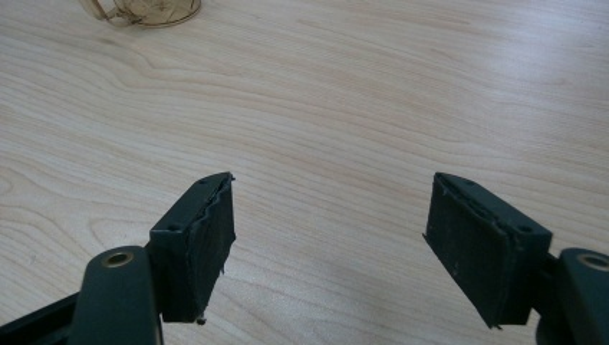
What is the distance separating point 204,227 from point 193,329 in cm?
7.4

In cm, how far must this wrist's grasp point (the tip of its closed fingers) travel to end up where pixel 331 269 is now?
4.8

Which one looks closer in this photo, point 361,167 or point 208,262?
point 208,262

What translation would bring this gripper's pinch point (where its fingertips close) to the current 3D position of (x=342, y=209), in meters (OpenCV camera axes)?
(0.011, 0.012, 0.048)

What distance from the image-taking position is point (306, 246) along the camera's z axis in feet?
0.486

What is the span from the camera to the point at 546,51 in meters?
0.250

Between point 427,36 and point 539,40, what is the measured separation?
0.094m

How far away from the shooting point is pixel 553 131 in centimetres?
19.6

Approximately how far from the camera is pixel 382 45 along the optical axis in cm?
25.2

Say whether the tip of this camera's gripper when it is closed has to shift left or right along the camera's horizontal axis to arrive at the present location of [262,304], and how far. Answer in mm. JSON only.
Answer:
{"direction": "left", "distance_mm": 27}

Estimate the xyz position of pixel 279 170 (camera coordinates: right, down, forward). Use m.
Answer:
(-0.014, -0.001, 0.175)

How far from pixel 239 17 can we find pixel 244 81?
91 mm

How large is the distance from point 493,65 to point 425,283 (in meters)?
0.188

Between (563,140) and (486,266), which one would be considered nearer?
(486,266)

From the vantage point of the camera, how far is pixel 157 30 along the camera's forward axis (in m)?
0.262

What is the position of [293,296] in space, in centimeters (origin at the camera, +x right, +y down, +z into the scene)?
(-0.4, 5.4, 13.4)

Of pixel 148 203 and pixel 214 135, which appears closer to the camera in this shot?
pixel 148 203

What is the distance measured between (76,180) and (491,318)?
0.196m

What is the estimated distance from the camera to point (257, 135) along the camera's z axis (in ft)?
0.625

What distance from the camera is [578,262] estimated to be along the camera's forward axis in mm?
62

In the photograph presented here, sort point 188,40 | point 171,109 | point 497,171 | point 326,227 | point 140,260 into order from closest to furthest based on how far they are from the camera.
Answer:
1. point 140,260
2. point 326,227
3. point 497,171
4. point 171,109
5. point 188,40

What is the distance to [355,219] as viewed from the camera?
0.157 meters

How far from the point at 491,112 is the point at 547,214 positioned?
0.250 ft

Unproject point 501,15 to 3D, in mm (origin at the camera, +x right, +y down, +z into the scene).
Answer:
(182, -145, 285)

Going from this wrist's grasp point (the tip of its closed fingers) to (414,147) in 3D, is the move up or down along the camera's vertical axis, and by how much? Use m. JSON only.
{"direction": "up", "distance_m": 0.021}

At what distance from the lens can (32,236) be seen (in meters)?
0.149

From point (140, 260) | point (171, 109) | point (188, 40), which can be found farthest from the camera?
point (188, 40)
